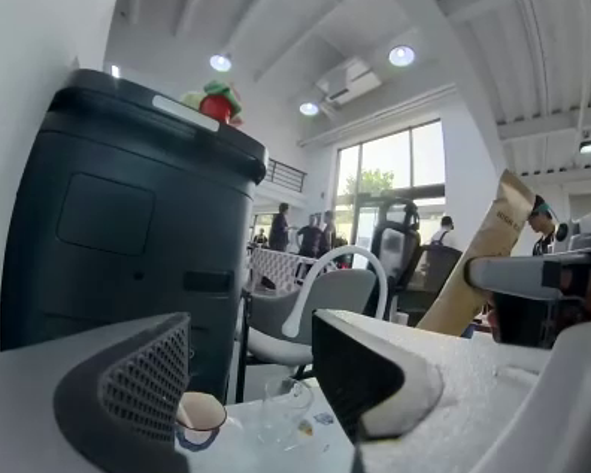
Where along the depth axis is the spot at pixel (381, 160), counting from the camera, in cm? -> 580.2 cm.
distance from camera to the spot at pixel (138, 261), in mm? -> 346 mm.
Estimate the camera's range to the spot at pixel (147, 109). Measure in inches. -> 11.1 in.
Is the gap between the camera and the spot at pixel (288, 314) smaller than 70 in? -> Yep.
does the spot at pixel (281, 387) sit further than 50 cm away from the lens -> Nope.
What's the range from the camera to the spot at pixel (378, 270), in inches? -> 18.8 in.
